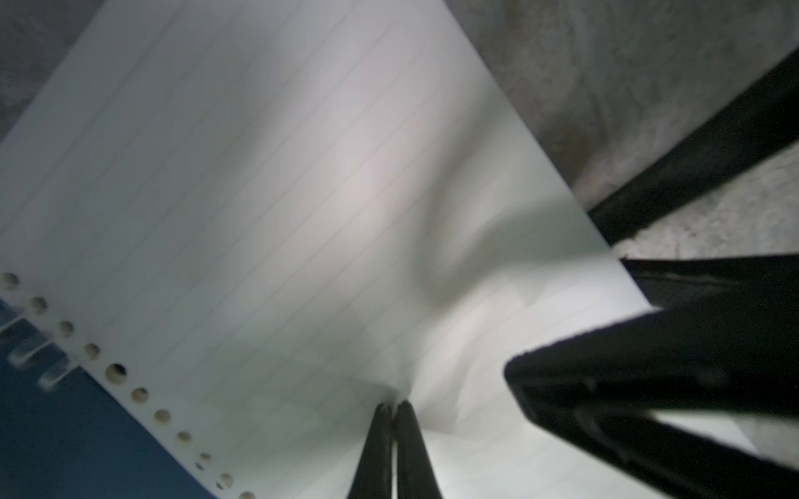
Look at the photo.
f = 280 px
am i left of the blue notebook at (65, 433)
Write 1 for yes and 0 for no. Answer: 0
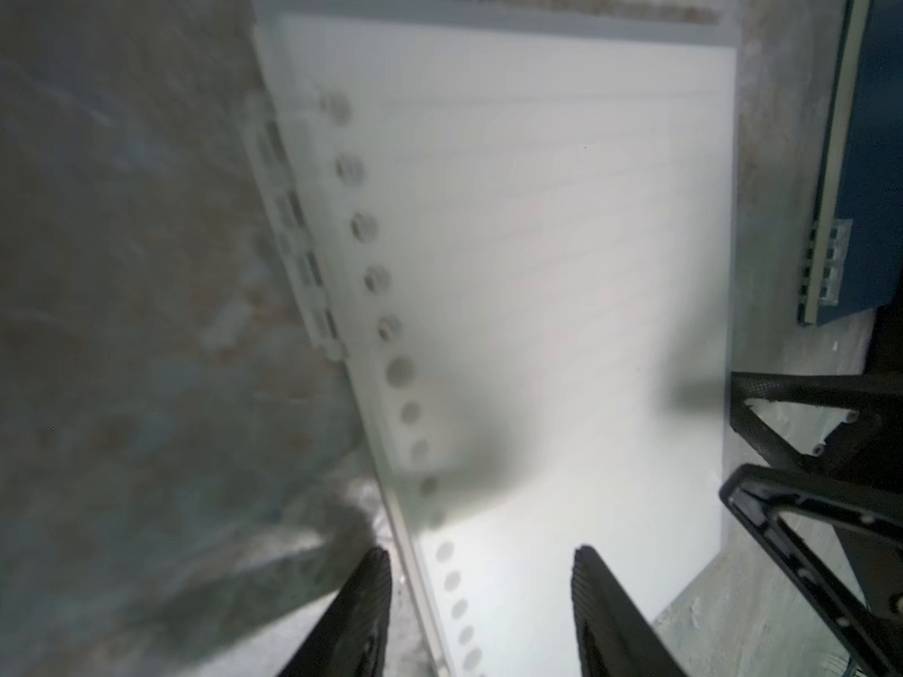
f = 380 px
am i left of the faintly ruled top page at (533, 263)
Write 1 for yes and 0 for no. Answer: 1
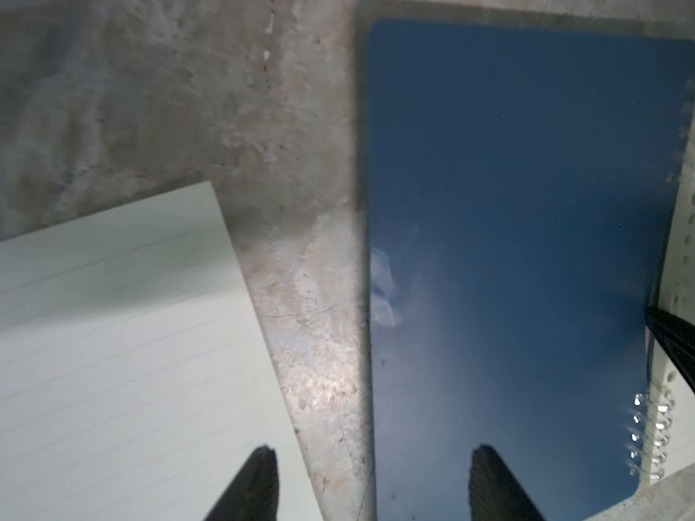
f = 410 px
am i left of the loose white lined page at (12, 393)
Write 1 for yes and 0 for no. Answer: 0
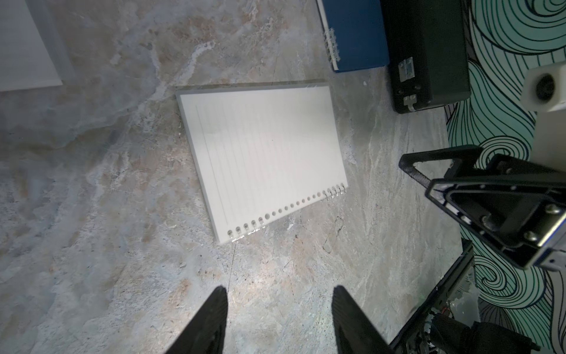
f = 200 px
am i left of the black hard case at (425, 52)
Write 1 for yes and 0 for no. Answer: 1
